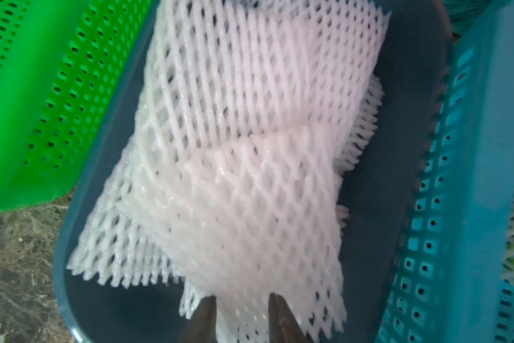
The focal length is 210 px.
Q: For alignment with the green basket at 37,57, what lateral step should the arm take (centimeters)? Round it.
A: Left: 7 centimeters.
Q: wrist cam: the green basket at 37,57 above or below the jaws' center line, how far
Answer in centimeters. Round it.
A: Up: 9 centimeters.
Q: From this vantage point, how far off is the green basket at 37,57 (centimeters)? Round it.
A: 7 centimeters.
